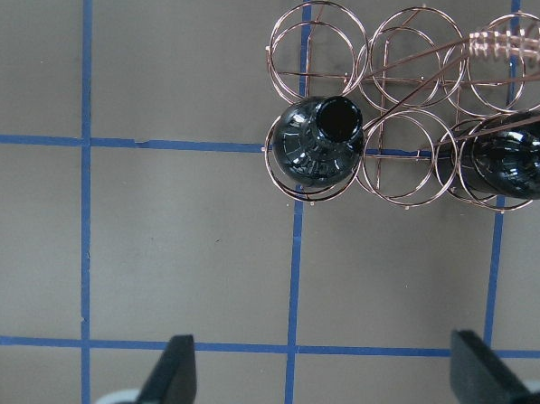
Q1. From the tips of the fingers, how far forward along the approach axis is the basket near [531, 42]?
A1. Around 1.2 centimeters

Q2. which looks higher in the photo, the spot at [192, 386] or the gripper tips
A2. The gripper tips

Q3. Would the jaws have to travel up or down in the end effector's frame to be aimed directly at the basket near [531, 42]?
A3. Up

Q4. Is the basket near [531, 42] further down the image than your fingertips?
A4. No

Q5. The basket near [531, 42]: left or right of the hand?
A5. Right

